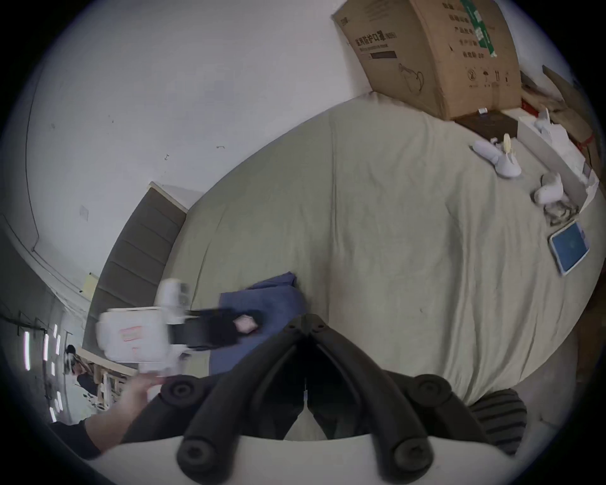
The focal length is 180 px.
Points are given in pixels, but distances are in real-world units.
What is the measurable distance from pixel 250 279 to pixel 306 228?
0.175m

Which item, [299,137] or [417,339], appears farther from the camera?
[299,137]

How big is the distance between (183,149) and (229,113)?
37.6 cm

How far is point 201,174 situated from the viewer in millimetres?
1020

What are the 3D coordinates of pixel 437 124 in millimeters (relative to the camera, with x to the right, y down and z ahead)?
(392, -344, 347)

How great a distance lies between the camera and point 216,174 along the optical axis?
3.426ft

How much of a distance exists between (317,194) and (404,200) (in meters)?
0.213

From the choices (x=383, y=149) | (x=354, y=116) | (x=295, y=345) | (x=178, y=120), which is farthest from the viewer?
(x=178, y=120)

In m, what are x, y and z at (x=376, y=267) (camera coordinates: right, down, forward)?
(0.116, 0.040, 0.269)

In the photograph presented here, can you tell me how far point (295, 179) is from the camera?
1.736ft

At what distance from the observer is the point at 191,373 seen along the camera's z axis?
1.116ft

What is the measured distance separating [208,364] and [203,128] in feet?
3.655

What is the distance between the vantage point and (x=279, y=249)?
40.2cm

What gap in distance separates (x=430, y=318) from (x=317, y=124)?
85.5 cm

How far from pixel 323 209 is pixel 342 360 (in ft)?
1.171

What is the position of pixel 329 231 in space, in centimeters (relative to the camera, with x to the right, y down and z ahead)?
(5.3, -2.3, 35.6)

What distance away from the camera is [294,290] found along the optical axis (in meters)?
0.294

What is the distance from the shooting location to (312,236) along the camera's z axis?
37.3 centimetres

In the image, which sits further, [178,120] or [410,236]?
[178,120]

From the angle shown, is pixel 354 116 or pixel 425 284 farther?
pixel 354 116

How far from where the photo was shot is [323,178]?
0.459m

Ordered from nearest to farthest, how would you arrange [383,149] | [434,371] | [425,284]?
[434,371]
[425,284]
[383,149]

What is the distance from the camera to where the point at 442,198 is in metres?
0.258
